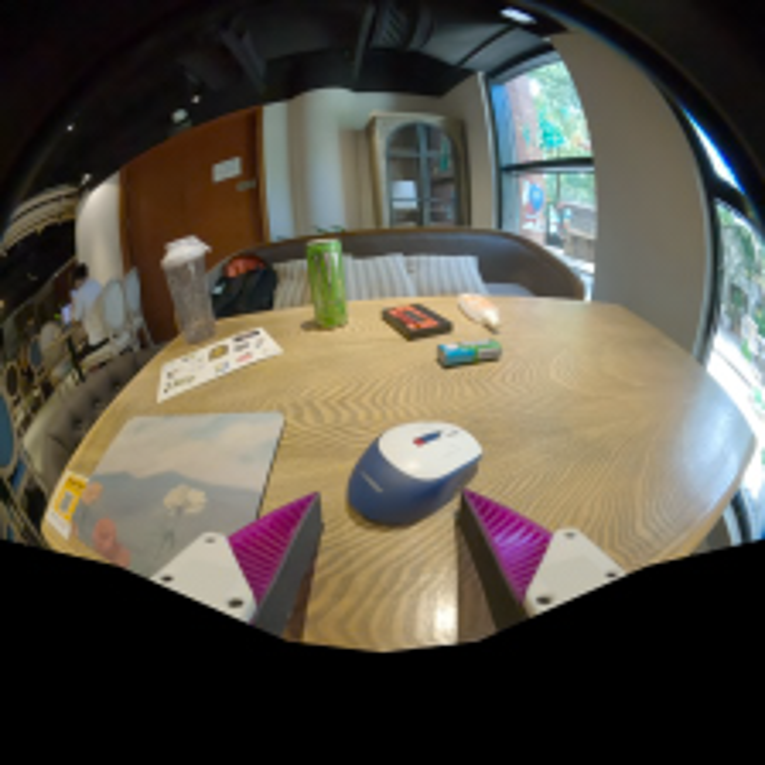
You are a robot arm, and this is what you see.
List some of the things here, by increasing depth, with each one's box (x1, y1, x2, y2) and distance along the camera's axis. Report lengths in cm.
blue and white computer mouse: [348, 423, 482, 526], 19.1 cm
floral mouse pad: [72, 413, 283, 577], 21.8 cm
clear plastic cup: [161, 236, 215, 345], 43.1 cm
white sticker sheet: [157, 328, 283, 403], 44.5 cm
green drink can: [307, 239, 348, 328], 45.5 cm
black and red box: [382, 304, 451, 342], 46.8 cm
white plastic bottle: [458, 294, 499, 331], 50.2 cm
striped pillow: [345, 253, 417, 301], 125.4 cm
black backpack: [212, 266, 277, 318], 126.5 cm
striped pillow: [406, 256, 488, 297], 127.4 cm
striped pillow: [273, 260, 311, 311], 138.1 cm
brown leather sofa: [208, 229, 584, 301], 140.0 cm
wooden cabinet: [369, 113, 468, 229], 207.1 cm

